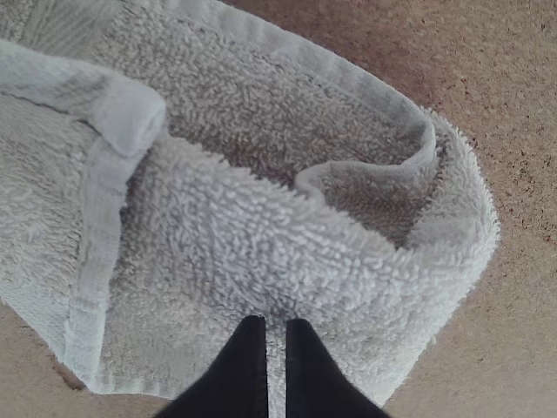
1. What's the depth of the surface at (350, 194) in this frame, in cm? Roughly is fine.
13
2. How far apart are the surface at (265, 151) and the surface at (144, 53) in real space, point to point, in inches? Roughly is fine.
2
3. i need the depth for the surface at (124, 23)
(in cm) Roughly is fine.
12
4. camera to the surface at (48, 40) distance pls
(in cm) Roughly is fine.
12
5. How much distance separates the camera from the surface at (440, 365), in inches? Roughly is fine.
7
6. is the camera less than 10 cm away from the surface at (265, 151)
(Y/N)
N
